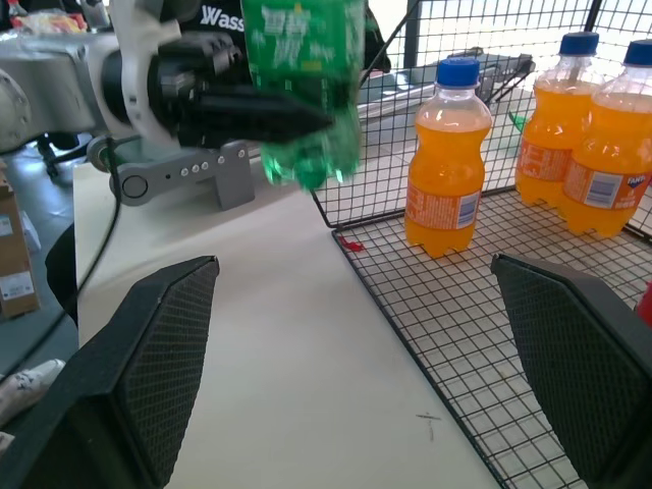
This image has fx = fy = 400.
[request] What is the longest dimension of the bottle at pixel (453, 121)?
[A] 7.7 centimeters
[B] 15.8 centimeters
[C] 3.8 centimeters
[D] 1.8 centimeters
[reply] B
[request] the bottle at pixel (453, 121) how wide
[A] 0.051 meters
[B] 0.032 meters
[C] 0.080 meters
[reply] A
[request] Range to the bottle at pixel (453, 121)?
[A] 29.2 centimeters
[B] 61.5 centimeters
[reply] A
